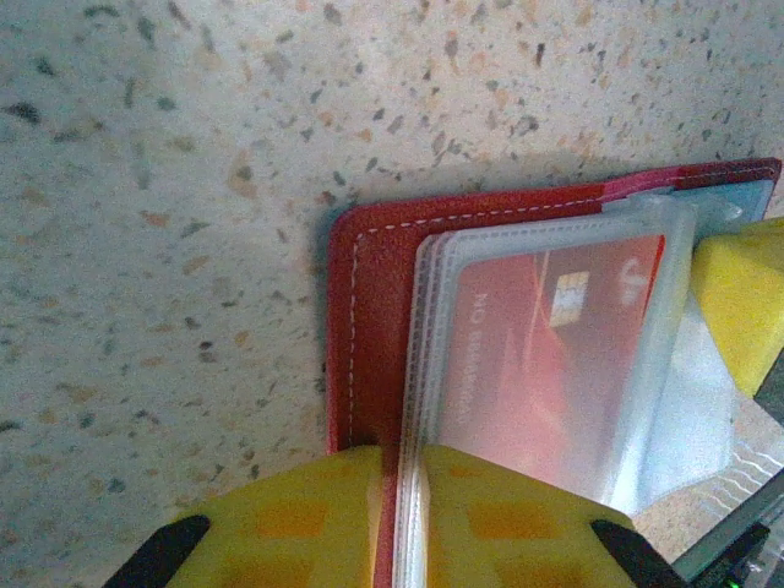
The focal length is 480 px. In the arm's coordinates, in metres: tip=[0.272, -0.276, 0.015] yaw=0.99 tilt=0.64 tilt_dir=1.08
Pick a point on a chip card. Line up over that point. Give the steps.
Chip card: at (551, 331)
Where the gripper would land: (398, 468)
Error right in the picture ≈ 0.035 m
Error up in the picture ≈ 0.022 m
Picture right, in the arm's axes = (cos(yaw), sin(yaw)) = (cos(0.99), sin(0.99)) = (0.549, 0.836)
Picture up, in the arm's axes = (-sin(yaw), cos(yaw)) = (-0.836, 0.549)
Move = error right · picture right + error up · picture up = 0.035 · (0.549, 0.836) + 0.022 · (-0.836, 0.549) = (0.001, 0.041) m
Target = tip + move = (0.272, -0.276) + (0.001, 0.041) = (0.273, -0.235) m
Distance to move = √(0.001² + 0.041²) = 0.041 m
Lined up already (within 0.02 m)? 0.041 ≥ 0.02, so no
